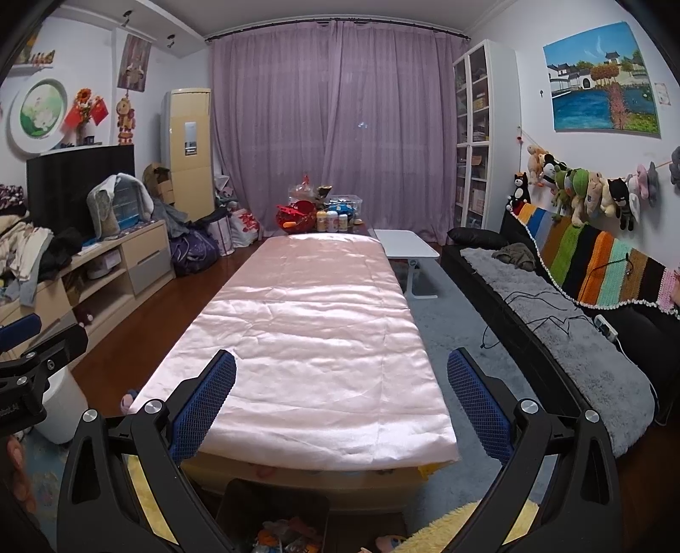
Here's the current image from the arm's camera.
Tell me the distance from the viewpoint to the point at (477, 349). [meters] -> Approximately 1.038 meters.
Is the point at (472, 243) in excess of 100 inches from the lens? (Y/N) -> N.
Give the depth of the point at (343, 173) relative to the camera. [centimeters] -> Approximately 241.6 centimeters.
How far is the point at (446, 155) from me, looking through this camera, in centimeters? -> Approximately 228.2 centimeters.
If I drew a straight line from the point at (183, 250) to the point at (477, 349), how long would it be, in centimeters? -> Approximately 207.5 centimeters.
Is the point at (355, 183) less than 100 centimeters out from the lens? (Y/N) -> N.
